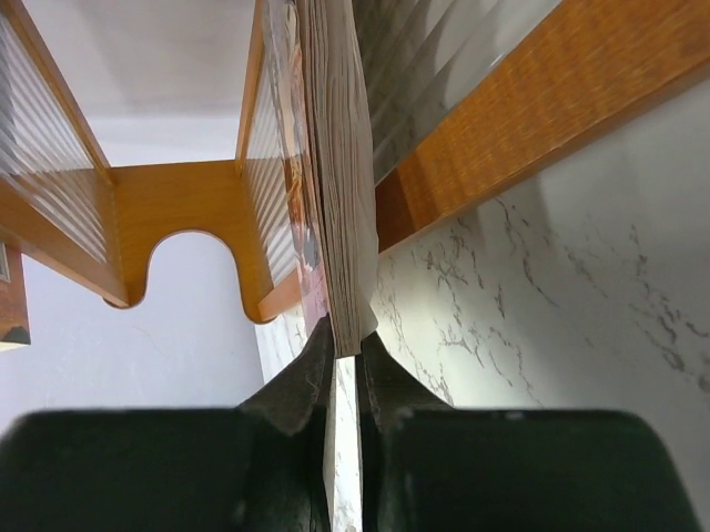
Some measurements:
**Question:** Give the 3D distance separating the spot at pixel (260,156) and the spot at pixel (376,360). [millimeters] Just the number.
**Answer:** 324

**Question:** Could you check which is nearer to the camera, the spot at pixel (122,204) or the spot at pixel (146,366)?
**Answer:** spot at pixel (122,204)

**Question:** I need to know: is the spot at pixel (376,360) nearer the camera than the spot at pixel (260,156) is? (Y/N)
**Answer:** Y

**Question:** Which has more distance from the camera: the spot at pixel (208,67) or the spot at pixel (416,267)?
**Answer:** spot at pixel (208,67)

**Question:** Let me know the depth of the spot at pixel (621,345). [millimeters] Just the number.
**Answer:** 92

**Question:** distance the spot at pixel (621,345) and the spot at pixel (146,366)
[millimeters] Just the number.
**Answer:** 814

